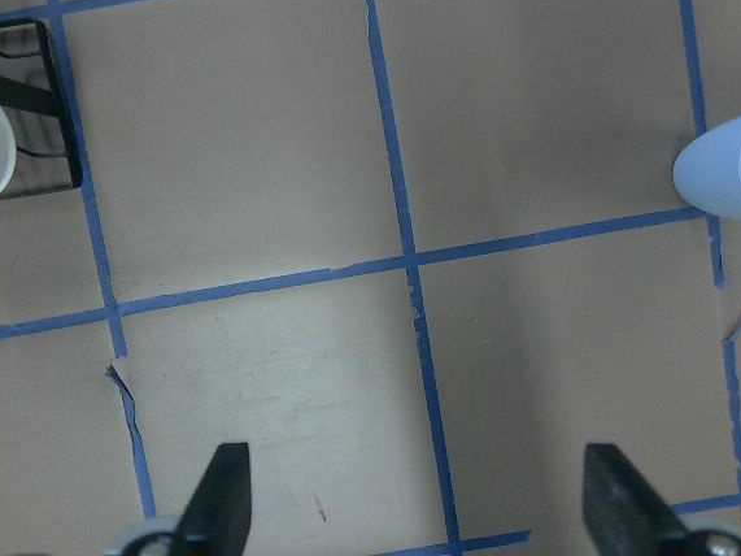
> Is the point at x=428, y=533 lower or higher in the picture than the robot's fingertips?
In the picture, the point at x=428, y=533 appears lower than the robot's fingertips.
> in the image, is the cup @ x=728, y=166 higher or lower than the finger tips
In the image, the cup @ x=728, y=166 appears higher than the finger tips.
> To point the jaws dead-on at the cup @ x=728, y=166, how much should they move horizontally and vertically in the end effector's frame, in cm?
In the gripper's frame, pointing the fingers straight at the cup @ x=728, y=166 calls for a shift of 21.8 centimeters right and 8.2 centimeters up.
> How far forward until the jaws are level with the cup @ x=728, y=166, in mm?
Ignoring sideways offset, the cup @ x=728, y=166 is ahead of the fingertips along the approach axis by 238 millimeters.
